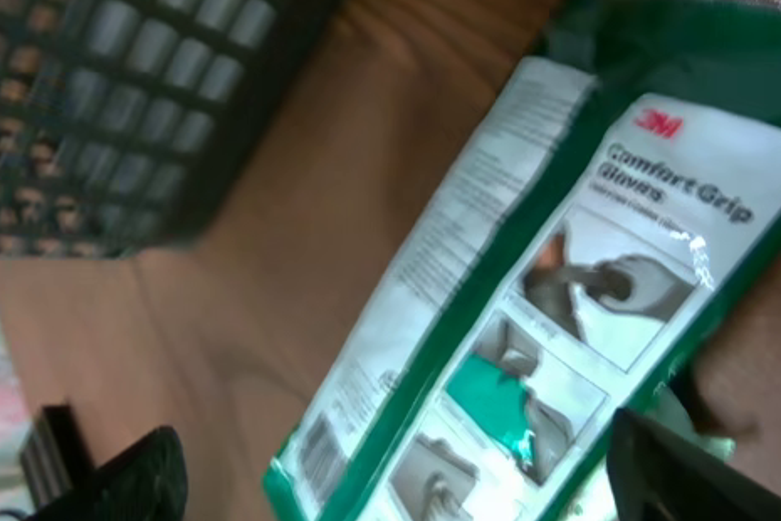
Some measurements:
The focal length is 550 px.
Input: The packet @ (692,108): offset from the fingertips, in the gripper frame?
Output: 10.2 cm right, 4.4 cm up, 11.3 cm forward
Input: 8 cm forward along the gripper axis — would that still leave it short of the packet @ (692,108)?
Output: Yep
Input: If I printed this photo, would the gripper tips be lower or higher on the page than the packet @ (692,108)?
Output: Lower
